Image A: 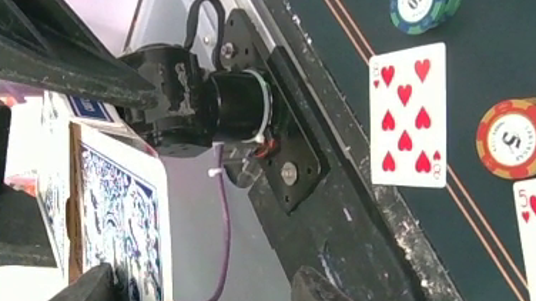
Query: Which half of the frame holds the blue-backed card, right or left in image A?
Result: left
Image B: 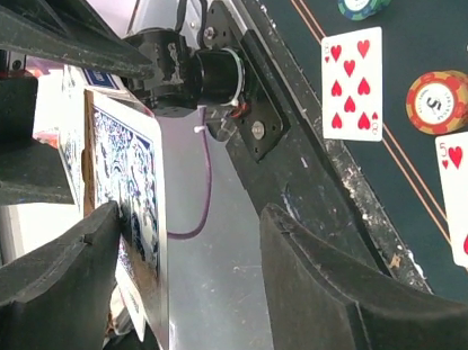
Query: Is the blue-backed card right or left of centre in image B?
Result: left
